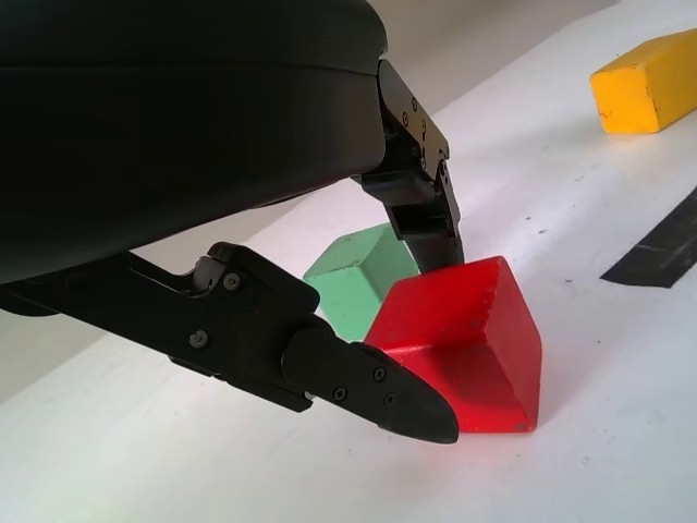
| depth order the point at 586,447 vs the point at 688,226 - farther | the point at 688,226 |
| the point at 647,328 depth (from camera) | 6 inches |
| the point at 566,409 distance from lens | 6 inches |
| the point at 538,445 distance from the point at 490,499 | 1 inch |
